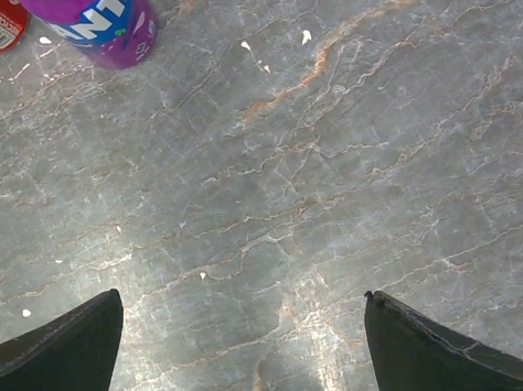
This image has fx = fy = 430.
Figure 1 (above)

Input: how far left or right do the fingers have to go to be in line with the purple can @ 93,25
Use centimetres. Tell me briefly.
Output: I'd say 9.0 centimeters to the left.
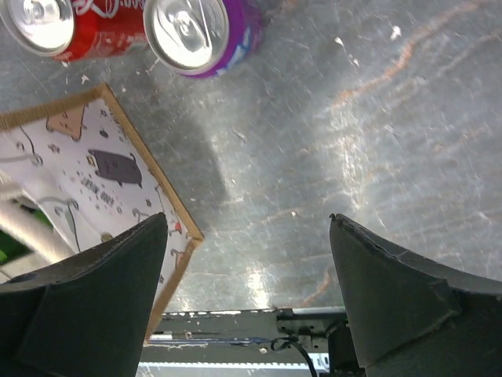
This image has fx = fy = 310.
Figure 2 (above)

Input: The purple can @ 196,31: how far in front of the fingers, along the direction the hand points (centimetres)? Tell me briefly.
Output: The purple can @ 196,31: 11.1 centimeters.
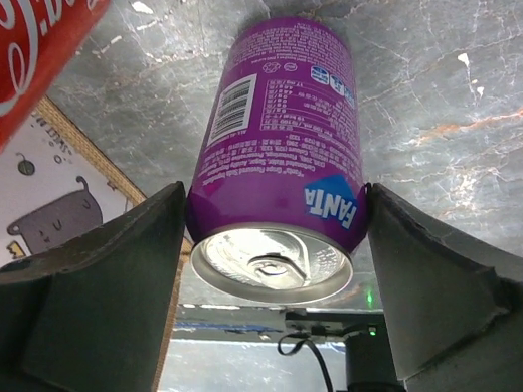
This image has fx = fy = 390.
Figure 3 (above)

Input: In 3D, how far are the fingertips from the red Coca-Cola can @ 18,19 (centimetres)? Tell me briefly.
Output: I estimate 10.1 centimeters.
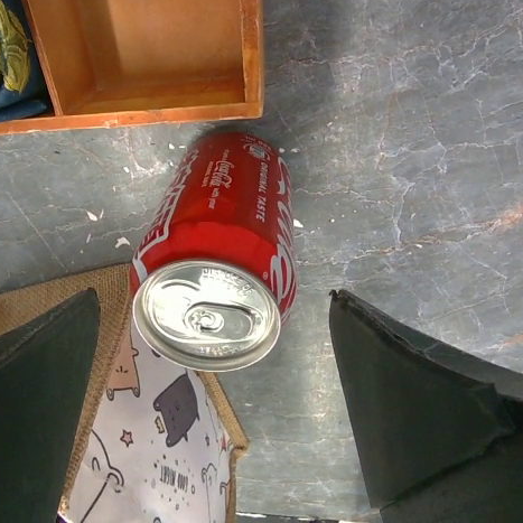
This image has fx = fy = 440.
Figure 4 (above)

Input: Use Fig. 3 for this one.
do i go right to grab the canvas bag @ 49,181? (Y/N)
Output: N.
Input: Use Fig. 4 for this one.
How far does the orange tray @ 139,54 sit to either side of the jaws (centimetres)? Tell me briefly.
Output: Looks like 3.6 centimeters to the left.
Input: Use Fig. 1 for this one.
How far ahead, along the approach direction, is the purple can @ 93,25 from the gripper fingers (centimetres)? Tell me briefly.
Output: Around 18.9 centimeters forward.
